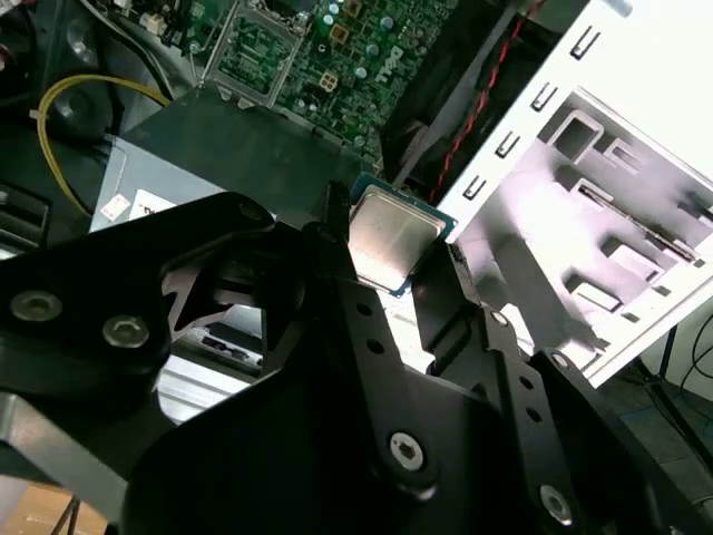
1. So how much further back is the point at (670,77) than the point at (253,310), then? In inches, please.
2.9in.
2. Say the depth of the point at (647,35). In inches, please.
12.0in.
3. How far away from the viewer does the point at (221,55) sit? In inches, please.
11.8in.
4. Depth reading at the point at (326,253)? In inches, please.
4.1in.
